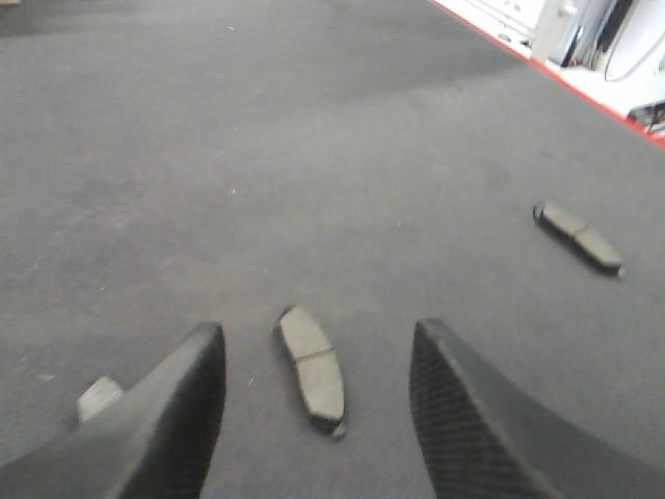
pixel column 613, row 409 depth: 16 inches
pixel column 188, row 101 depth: 26 inches
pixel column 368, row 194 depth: 23 inches
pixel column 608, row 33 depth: 56 inches
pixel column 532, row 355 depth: 17 inches
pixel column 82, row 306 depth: 17 inches
